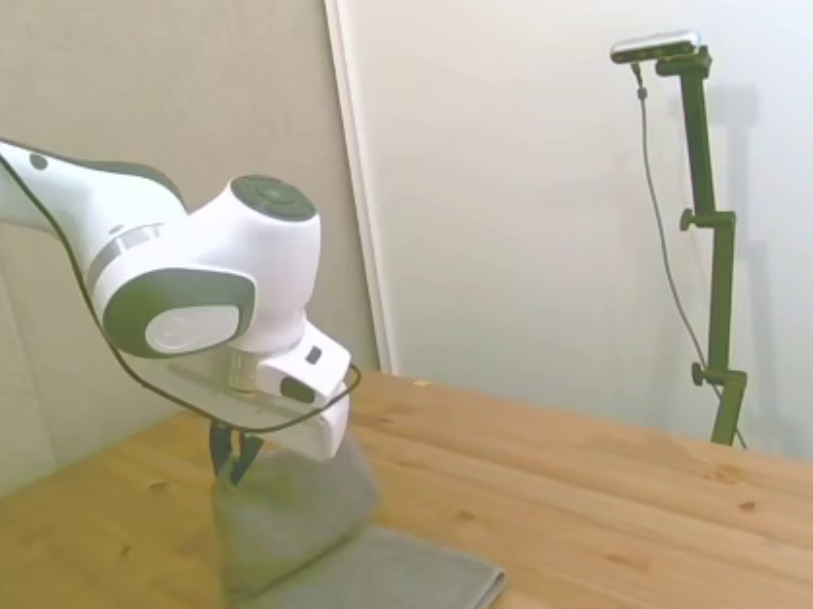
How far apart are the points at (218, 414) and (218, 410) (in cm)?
0.5
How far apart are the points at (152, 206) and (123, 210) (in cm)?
2.2
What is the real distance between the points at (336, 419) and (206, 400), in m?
0.13
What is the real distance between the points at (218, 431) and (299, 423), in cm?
9.7
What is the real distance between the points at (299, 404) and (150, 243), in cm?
20.1
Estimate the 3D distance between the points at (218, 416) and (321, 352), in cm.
12.5
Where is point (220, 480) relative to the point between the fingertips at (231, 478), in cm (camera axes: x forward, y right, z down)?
-1.2, -0.9, -0.1
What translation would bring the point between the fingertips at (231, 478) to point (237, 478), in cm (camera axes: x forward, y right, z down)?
-2.0, 1.1, -0.6
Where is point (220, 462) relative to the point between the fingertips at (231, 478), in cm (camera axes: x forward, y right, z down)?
-2.6, -0.6, -2.3
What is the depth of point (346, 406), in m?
0.71
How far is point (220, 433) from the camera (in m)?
0.74
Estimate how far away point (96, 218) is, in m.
0.59
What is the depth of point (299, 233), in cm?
59.1
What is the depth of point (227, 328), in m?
0.58
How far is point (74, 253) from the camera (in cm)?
61.3
